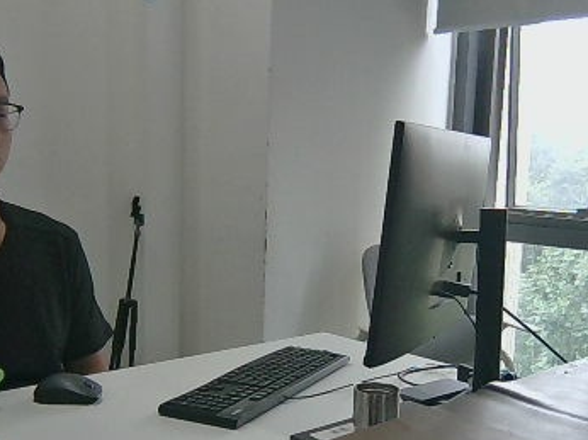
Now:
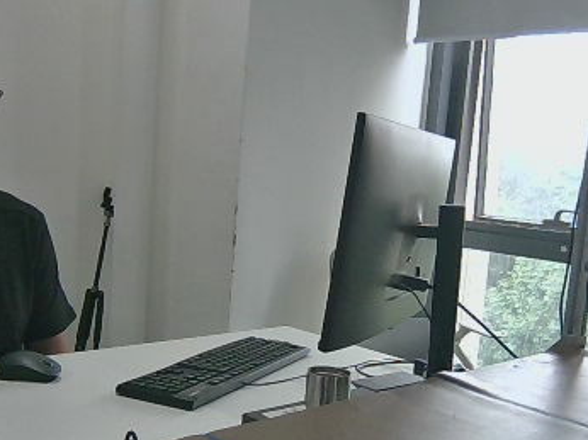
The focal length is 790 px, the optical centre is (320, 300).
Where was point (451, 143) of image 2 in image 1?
[487, 142]
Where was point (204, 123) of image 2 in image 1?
[230, 127]
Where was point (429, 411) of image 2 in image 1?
[483, 428]
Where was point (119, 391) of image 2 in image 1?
[162, 411]
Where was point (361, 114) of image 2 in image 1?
[399, 123]
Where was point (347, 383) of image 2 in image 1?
[395, 399]
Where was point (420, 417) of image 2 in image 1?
[475, 434]
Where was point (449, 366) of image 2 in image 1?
[497, 375]
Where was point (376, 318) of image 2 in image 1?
[420, 328]
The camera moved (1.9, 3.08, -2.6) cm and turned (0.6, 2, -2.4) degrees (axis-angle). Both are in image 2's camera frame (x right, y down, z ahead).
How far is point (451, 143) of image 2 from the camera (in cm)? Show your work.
Match in image 1: (487, 142)
Lens distortion: small
Without the rotation = (487, 142) rotated by (-0.6, -2, 2.4) degrees = (464, 158)
Shift in y = 158 - 143 = 15 px
Pixels from centre = 158 - 300 = -142 px
Depth = (focal length * move down - pixels from centre * move ahead) / shift = (790 * 3.08 - (-142) * (-2.6)) / 15 = (2433.2 - 369.2) / 15 = 2064 / 15 = 137.6 cm
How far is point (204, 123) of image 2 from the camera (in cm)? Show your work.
Match in image 1: (230, 127)
Lens distortion: small
Without the rotation = (230, 127) rotated by (-0.6, -2, 2.4) degrees = (209, 131)
Shift in y = 131 - 123 = 8 px, too small to triangulate
Estimated depth ≈ 248.0 cm
